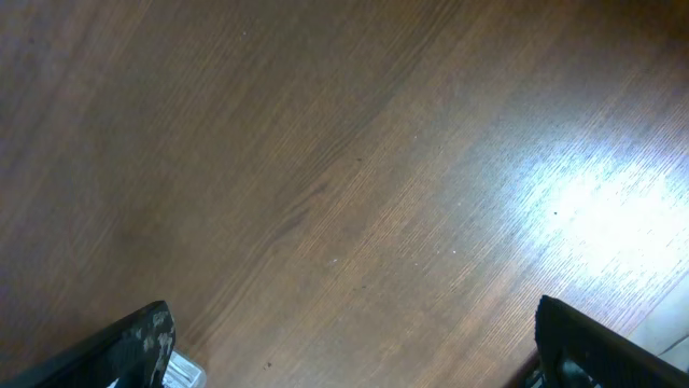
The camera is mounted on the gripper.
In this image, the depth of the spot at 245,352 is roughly 42.3 cm.
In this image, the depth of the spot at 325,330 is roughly 41.5 cm.
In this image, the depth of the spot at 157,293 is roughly 42.1 cm.
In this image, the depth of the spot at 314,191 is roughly 39.9 cm.
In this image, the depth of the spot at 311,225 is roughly 40.3 cm.
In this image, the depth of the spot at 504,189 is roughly 38.8 cm.
